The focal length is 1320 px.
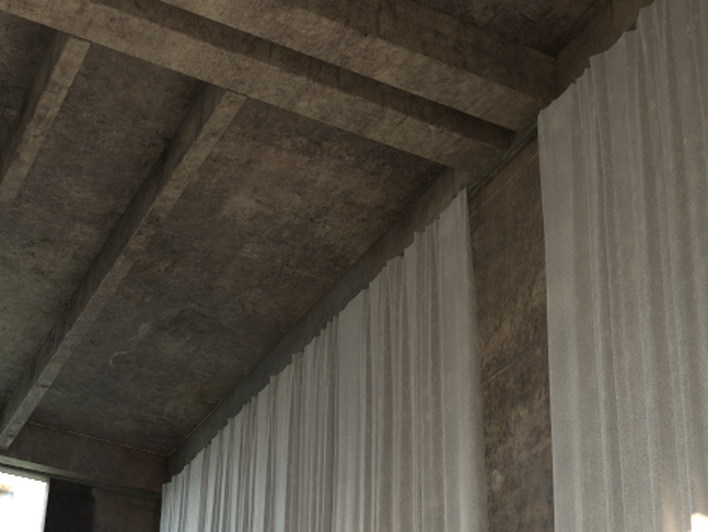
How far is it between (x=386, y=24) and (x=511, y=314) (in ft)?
8.49

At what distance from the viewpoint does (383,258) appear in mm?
14255

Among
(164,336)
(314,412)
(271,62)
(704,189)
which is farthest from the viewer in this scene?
(164,336)

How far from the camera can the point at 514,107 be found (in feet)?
39.3

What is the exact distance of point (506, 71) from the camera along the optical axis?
1188 centimetres

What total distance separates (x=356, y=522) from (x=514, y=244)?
9.87 feet

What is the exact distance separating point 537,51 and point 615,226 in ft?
8.04

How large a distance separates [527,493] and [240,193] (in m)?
4.91

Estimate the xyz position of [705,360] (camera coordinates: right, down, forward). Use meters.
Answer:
(2.27, 0.63, 8.90)

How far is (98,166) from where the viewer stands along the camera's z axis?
1350 centimetres

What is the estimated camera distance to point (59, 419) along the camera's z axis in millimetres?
18072

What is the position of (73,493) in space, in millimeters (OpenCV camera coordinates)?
(-3952, 3155, 18266)

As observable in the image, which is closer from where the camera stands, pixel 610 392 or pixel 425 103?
pixel 610 392

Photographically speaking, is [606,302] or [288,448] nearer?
[606,302]

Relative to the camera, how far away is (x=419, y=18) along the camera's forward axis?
1166cm

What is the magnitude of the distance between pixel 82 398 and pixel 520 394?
8.21 metres

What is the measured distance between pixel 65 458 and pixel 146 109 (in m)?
7.02

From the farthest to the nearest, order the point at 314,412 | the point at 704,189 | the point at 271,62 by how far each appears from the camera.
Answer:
the point at 314,412
the point at 271,62
the point at 704,189

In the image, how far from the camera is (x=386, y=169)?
13.5 meters

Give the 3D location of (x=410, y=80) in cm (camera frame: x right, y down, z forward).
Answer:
(45, -151, 1170)

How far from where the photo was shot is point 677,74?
33.6 feet

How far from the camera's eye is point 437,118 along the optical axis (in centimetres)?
1223
